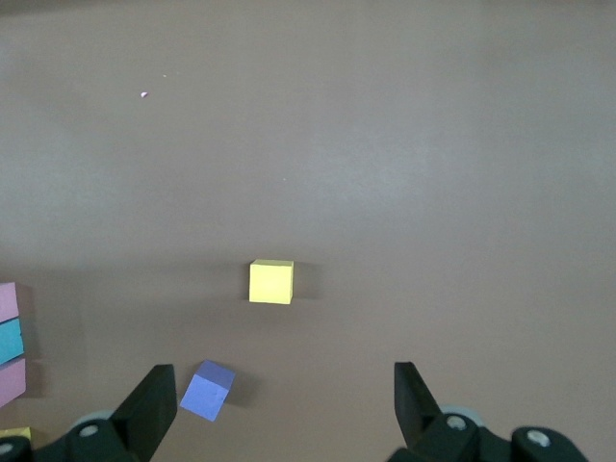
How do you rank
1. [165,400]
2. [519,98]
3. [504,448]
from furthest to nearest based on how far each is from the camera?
[519,98], [165,400], [504,448]

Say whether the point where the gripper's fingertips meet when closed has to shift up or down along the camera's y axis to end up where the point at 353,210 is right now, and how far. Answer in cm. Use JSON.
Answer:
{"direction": "up", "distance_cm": 9.7}

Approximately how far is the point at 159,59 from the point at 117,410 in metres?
0.626

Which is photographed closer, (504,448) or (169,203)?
(504,448)

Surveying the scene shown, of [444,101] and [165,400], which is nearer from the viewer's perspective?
[165,400]

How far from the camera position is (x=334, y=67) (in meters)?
0.603

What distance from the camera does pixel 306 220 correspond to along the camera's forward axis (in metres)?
0.622

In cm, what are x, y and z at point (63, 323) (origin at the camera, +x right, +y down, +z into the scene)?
(-42.9, 15.8, 64.0)

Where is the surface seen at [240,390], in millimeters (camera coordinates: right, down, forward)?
(-122, 274, 644)

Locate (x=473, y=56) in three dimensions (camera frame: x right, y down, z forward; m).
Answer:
(0.264, -0.286, 0.599)

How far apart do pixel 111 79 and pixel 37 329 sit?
1.468 feet

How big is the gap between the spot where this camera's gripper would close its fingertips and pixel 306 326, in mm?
482

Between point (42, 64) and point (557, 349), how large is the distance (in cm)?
98.7

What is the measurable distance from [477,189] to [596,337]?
1.073 feet

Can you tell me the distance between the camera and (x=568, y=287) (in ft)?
2.044

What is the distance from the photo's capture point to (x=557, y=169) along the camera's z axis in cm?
60.9

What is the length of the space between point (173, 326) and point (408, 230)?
43.1 centimetres

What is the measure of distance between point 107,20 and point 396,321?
0.690 m

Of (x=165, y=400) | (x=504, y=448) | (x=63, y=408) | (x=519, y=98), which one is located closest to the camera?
(x=504, y=448)

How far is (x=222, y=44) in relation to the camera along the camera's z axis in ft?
1.977

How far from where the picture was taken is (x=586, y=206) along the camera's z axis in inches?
24.13

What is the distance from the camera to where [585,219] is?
2.016ft

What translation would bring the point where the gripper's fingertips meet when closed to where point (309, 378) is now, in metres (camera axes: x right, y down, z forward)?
(0.009, 0.193, 0.478)

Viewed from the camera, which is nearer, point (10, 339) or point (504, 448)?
point (504, 448)

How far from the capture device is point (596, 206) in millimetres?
613

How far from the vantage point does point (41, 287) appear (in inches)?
25.02

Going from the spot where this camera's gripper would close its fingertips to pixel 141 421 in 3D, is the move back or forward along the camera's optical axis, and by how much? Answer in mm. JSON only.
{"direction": "back", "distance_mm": 45}
